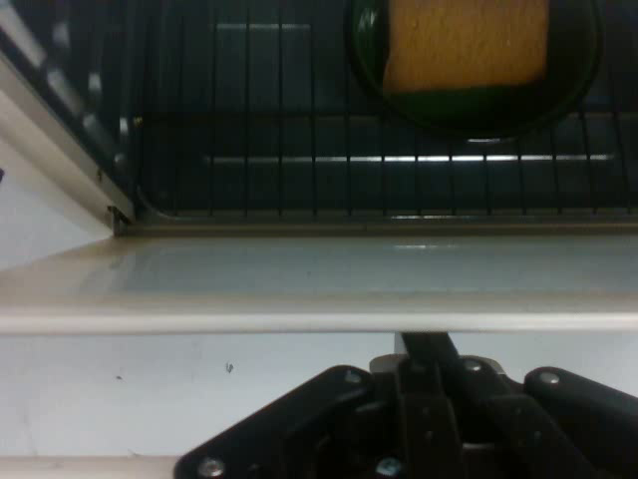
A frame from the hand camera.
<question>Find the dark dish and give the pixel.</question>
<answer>x=478, y=110</answer>
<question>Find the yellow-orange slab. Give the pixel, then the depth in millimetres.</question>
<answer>x=466, y=45, 375 millimeters</answer>
